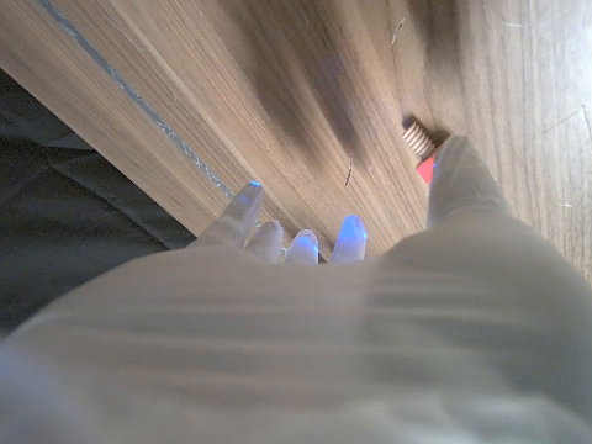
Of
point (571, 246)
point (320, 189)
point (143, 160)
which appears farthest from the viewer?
point (143, 160)

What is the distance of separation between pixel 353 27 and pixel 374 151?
7.8 cm

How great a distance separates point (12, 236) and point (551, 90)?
0.632 meters

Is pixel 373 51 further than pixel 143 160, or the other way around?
pixel 143 160

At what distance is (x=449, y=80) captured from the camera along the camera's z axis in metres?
0.147

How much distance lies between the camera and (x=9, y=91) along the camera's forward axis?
0.437 meters

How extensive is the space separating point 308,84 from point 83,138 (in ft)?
1.535

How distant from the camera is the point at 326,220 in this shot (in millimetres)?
310

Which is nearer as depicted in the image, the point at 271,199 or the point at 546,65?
the point at 546,65

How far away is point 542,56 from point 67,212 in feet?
1.988

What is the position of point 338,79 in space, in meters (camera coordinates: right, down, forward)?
(0.028, -0.084, 0.179)

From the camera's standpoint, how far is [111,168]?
0.518m

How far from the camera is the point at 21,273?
0.441 metres

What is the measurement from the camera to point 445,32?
0.436ft

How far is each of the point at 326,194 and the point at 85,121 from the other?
0.384 metres

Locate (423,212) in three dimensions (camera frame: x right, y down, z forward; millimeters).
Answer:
(108, -7, 228)

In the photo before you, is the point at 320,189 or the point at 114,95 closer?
the point at 320,189

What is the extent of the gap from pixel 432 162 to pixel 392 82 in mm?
50

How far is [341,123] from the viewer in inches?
8.00

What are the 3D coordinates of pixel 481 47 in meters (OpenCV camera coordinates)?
(0.089, -0.077, 0.130)

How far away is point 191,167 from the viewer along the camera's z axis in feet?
1.218

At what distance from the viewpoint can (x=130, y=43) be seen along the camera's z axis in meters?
0.252

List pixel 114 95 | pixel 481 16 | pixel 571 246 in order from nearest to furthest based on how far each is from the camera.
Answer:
1. pixel 481 16
2. pixel 571 246
3. pixel 114 95
